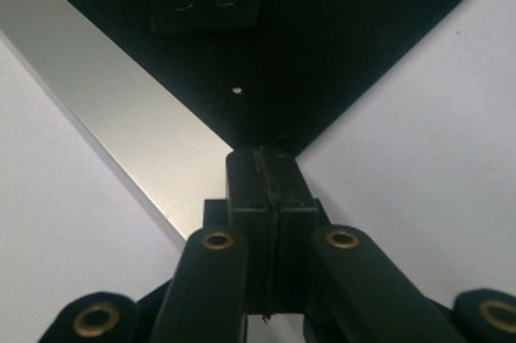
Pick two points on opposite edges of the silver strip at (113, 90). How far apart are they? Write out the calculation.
True size ≈ 3.2 cm
Opposite edges: (73, 125), (140, 68)
Size in the image = sqrt((140 - 73)^2 + (125 - 68)^2) = 88 px
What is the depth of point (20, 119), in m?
0.14
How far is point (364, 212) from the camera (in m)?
0.11
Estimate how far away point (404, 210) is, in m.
0.11
